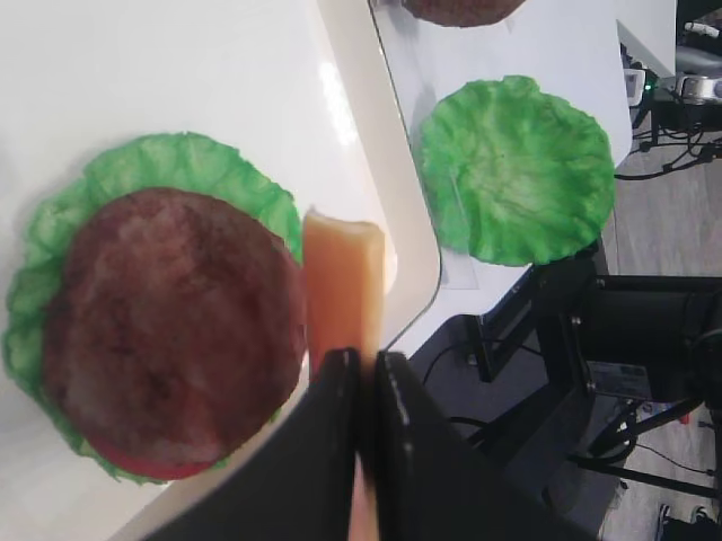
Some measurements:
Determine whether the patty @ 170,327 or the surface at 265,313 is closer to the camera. patty @ 170,327
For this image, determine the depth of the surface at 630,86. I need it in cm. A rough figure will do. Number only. 120
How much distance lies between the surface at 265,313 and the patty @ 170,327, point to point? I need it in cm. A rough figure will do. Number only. 4
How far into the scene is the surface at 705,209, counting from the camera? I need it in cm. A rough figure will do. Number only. 376
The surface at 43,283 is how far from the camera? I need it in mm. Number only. 165
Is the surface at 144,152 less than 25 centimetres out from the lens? Yes.
